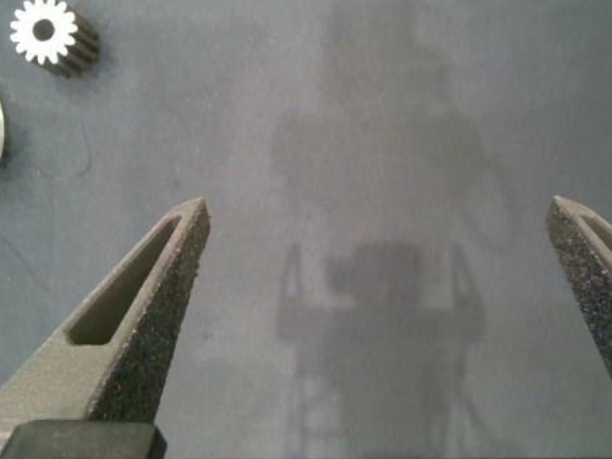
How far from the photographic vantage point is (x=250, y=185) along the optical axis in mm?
292

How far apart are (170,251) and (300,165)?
19.2cm

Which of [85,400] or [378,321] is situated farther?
[378,321]

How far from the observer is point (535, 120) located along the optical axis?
0.271 m

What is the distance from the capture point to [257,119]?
0.961ft

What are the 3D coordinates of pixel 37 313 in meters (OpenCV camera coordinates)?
(-0.181, 0.057, 0.308)

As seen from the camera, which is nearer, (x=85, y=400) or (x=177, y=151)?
(x=85, y=400)

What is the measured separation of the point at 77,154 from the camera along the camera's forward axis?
30.7 cm

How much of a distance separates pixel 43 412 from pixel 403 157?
0.247 metres

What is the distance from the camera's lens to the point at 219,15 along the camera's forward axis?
0.978ft

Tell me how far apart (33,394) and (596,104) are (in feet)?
1.045

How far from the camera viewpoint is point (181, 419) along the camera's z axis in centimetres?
29.4

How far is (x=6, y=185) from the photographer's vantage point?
1.027ft

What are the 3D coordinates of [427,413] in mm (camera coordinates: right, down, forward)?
(78, 118, 274)

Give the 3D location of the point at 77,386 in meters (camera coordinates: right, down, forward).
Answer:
(-0.036, 0.025, 0.072)

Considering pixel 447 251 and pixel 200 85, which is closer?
pixel 447 251

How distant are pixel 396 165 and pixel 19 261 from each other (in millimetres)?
262

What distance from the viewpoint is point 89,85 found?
1.010ft

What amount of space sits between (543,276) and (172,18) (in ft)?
0.978

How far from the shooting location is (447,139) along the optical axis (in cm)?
27.7
